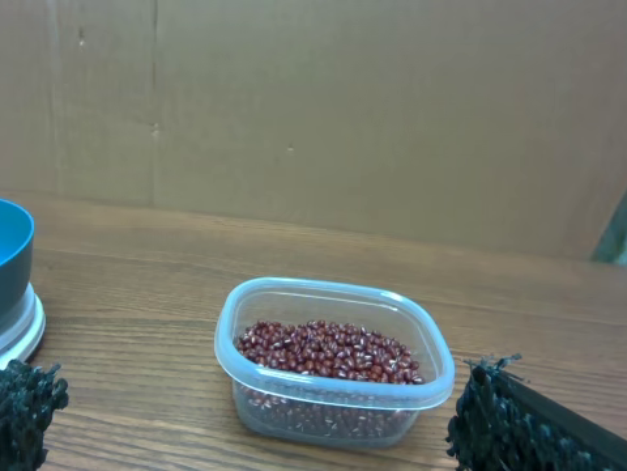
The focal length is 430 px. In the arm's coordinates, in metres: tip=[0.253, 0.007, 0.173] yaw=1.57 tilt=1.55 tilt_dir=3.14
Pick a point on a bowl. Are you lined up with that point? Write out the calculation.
Bowl: pixel (323, 411)
Spot straight below the gripper: below the image
Offset right in the image ≈ 0.054 m
Offset up in the image ≈ 0.116 m
Image right, in the arm's axes = (cos(yaw), sin(yaw)) = (cos(1.57), sin(1.57)) = (0.001, 1.000)
Image up, in the arm's axes = (-sin(yaw), cos(yaw)) = (-1.000, 0.001)
Move = offset right × image right + offset up × image up = 0.054 × (0.001, 1.000) + 0.116 × (-1.000, 0.001) = (-0.116, 0.054) m
New position = tip + move = (0.253, 0.007) + (-0.116, 0.054) = (0.137, 0.061) m
Distance to move = √((-0.116)² + 0.054²) = 0.128 m
Lined up (within 0.02 m)? 0.128 ≥ 0.02, so no
